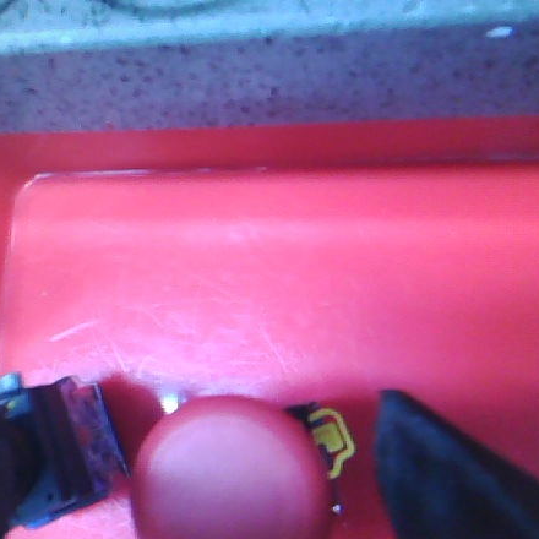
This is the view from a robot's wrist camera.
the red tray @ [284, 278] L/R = right
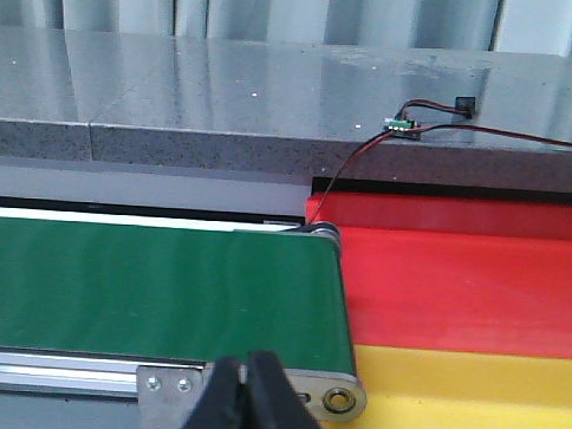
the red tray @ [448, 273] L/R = right
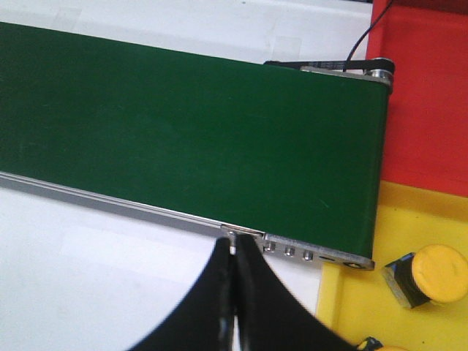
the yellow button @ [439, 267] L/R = right
